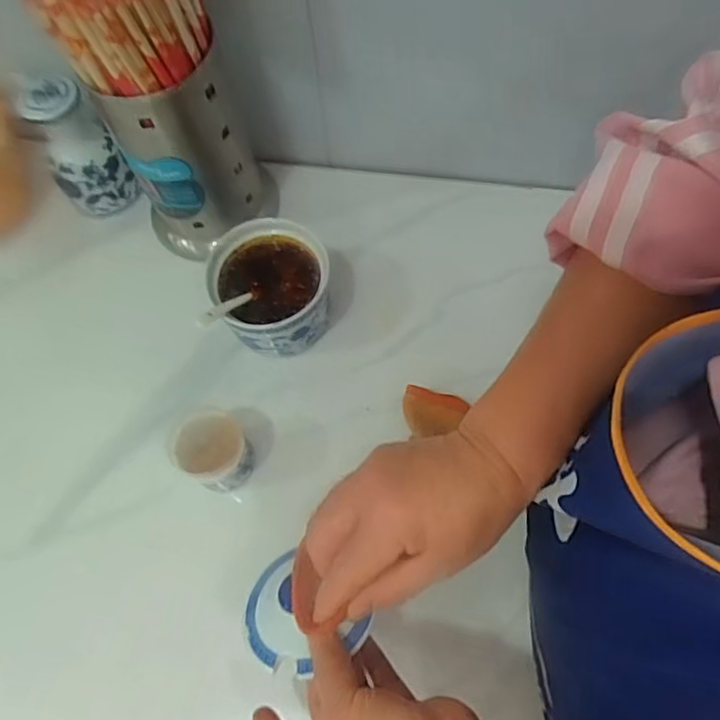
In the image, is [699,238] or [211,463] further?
[211,463]

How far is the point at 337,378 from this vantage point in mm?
513

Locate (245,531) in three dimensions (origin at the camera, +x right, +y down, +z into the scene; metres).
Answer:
(-0.086, 0.129, 0.468)

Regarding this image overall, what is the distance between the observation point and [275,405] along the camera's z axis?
0.506 metres

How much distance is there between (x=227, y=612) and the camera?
44.2 centimetres

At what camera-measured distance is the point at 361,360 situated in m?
0.522

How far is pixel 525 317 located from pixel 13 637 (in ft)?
1.516

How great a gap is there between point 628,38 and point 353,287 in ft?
0.909

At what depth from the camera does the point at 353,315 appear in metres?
0.543

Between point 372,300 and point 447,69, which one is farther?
point 372,300

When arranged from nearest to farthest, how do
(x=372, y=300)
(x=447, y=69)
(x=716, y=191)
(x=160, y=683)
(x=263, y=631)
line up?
(x=716, y=191) → (x=263, y=631) → (x=160, y=683) → (x=447, y=69) → (x=372, y=300)

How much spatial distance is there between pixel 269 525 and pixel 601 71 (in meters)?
0.417

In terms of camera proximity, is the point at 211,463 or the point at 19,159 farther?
the point at 19,159

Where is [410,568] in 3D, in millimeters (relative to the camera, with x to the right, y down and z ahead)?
(25, 105, 314)

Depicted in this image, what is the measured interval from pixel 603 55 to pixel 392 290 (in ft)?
0.783

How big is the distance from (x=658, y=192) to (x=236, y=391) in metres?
0.346

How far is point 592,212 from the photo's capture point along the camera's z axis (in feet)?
1.000

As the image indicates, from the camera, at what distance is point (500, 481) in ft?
1.030

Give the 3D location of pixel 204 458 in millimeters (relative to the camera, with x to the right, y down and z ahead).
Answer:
(-109, 69, 436)

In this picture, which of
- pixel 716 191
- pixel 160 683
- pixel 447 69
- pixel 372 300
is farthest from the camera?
pixel 372 300

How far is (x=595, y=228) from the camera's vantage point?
0.303 meters

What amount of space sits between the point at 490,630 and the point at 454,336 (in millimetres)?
228

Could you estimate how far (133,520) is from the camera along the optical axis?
0.477 metres
